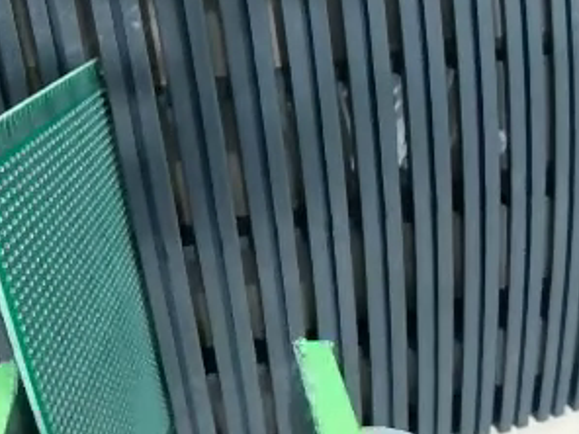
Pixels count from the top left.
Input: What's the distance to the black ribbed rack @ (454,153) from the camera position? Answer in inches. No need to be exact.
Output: around 8 in
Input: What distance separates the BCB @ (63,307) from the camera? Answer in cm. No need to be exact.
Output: around 14 cm
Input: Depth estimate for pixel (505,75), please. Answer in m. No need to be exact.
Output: around 0.20 m
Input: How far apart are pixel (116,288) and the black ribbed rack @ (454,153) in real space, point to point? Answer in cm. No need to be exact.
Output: around 10 cm
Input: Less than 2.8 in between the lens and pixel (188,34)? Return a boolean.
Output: false
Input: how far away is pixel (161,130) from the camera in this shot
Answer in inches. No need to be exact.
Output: around 7 in
